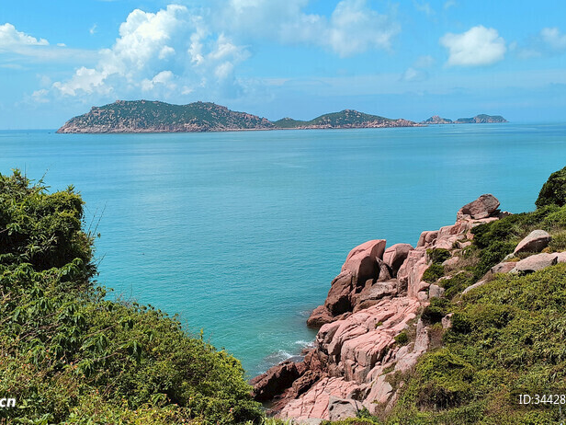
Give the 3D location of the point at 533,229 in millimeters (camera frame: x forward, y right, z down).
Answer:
(31043, 14721, 1001)

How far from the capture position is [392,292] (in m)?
37.3

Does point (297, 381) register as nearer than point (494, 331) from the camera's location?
No

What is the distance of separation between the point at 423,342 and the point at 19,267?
14430 mm

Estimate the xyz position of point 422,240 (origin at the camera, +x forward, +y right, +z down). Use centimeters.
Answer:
(4088, 1074, 216)

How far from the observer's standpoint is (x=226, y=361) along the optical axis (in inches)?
847

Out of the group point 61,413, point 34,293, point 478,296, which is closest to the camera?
point 61,413

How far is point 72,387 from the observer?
35.6 feet

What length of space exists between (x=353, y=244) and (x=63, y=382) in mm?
46051

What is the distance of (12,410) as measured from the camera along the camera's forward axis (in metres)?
8.92

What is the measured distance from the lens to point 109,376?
47.9 ft

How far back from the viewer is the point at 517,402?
13436 millimetres

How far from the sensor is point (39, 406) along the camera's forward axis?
945 cm

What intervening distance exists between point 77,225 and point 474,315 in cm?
1595

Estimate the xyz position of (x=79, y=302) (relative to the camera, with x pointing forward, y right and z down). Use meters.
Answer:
(16.19, -6.14, 2.71)

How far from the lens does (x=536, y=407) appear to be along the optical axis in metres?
13.0

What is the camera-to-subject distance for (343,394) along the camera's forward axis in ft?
77.7

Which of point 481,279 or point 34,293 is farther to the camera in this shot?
point 481,279

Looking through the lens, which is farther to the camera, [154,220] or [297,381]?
[154,220]

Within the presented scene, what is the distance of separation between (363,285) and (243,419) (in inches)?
904

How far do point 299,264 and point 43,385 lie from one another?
40.1 meters

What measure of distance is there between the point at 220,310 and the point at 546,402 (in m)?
28.9

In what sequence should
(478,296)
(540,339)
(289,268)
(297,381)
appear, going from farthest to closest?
(289,268) > (297,381) > (478,296) > (540,339)
